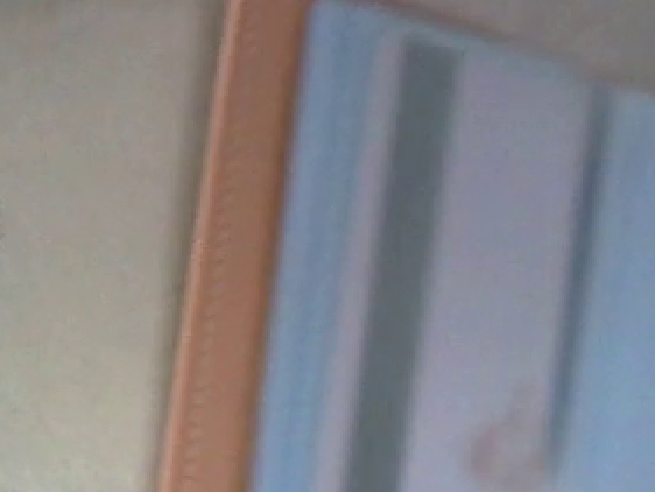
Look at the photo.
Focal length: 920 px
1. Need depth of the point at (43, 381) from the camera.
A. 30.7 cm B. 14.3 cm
B. 14.3 cm
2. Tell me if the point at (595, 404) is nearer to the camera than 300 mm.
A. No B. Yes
B. Yes
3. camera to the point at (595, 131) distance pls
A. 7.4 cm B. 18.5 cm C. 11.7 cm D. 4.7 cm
B. 18.5 cm
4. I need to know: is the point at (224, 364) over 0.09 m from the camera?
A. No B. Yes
B. Yes
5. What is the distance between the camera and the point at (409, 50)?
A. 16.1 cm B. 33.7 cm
A. 16.1 cm
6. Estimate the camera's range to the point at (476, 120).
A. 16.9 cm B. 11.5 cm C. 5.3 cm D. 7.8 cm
A. 16.9 cm
